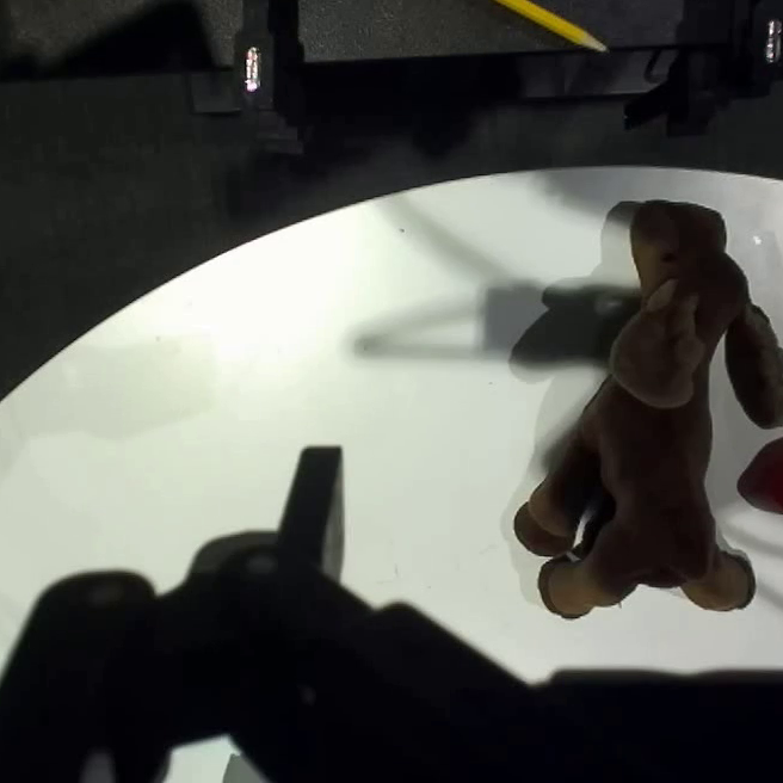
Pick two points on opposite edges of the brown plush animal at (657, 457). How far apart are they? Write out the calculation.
Real size ≈ 19.2 cm
Edges: (624, 595), (717, 214)
Size in the image = √((717 − 624)² + (595 − 214)²) = 392 px
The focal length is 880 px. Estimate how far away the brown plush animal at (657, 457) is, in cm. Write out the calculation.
Depth = focal length × real size / size in the image = 880 × 19.2 / 392 = 43.1 cm
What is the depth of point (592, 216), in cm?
45.9
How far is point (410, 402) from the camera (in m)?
0.474
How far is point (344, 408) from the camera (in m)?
0.474
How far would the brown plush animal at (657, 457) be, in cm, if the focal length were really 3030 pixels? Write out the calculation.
Depth = focal length × real size / size in the image = 3030 × 19.2 / 392 = 148.4 cm
